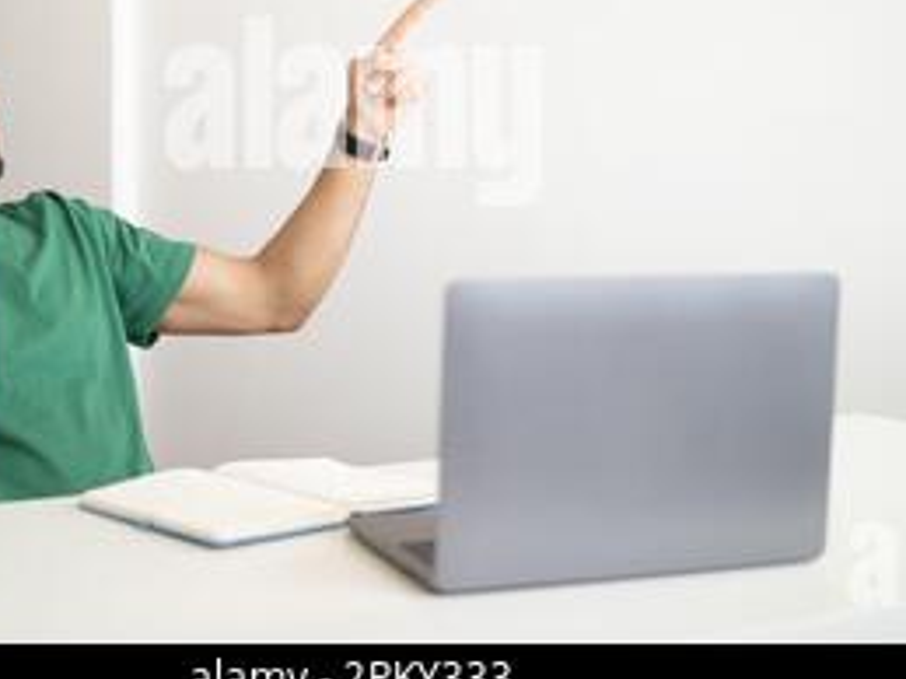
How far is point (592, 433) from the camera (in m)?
0.966
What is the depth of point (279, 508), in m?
1.192
